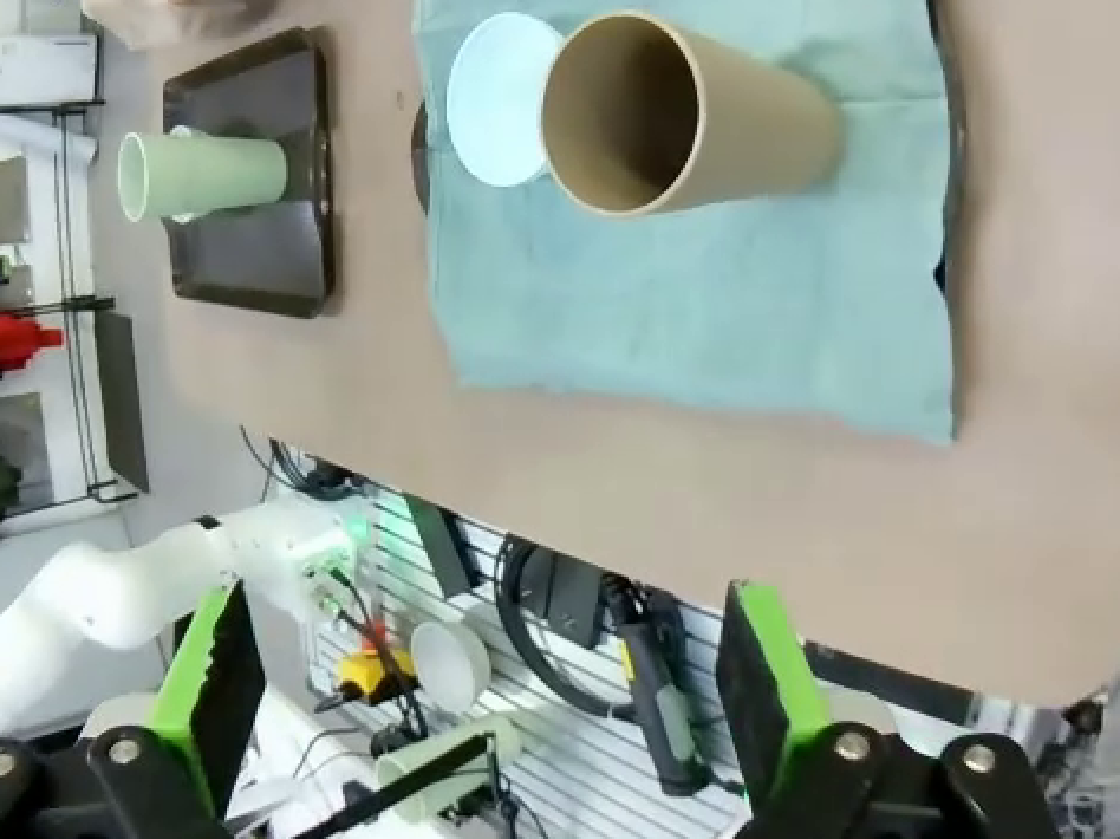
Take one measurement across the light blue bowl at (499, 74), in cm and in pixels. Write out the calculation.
Actual size ≈ 11.2 cm
Opposite edges: (489, 182), (512, 14)
Apparent size = √((512 − 489)² + (182 − 14)²) = 170 px
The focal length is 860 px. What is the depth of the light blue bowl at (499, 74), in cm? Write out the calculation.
Distance = focal length × actual size / apparent size = 860 × 11.2 / 170 = 56.7 cm
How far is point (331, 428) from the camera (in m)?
0.865
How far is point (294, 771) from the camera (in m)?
1.285
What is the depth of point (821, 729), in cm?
9.5
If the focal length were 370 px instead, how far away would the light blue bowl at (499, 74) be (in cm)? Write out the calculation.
Distance = focal length × actual size / apparent size = 370 × 11.2 / 170 = 24.4 cm
